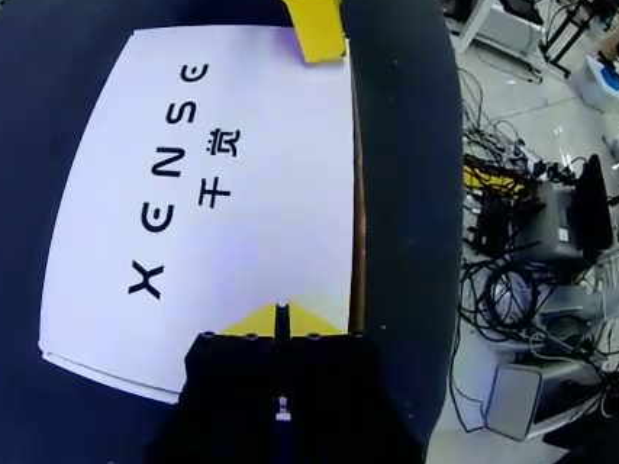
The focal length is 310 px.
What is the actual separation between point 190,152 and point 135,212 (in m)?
0.035

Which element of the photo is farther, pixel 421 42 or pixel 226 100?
pixel 421 42

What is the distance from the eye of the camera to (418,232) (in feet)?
0.546

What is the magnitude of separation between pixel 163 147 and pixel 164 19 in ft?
0.550

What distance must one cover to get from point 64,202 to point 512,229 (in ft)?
3.656

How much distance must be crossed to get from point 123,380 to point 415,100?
0.233 meters

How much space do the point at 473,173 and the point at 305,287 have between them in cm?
109.9

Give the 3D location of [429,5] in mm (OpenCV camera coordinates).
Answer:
(128, -220, 227)

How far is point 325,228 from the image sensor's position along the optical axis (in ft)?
0.398

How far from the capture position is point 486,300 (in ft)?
2.688

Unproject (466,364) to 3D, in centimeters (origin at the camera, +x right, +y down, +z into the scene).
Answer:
(47.8, 41.4, 78.4)

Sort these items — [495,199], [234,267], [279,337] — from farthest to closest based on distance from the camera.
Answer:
[495,199], [234,267], [279,337]

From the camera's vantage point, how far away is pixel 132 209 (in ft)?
0.378

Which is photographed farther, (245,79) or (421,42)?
(421,42)

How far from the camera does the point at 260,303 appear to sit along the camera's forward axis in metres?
0.113

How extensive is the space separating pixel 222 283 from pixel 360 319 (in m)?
0.073

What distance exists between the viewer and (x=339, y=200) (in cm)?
12.4

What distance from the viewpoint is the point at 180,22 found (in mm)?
191

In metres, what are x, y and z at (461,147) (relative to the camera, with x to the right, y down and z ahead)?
(0.105, -0.054, 0.185)

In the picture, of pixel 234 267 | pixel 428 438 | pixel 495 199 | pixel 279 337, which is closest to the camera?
pixel 279 337

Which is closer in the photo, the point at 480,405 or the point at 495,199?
the point at 480,405

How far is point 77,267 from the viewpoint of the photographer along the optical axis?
108 millimetres

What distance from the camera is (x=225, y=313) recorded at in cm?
11.1
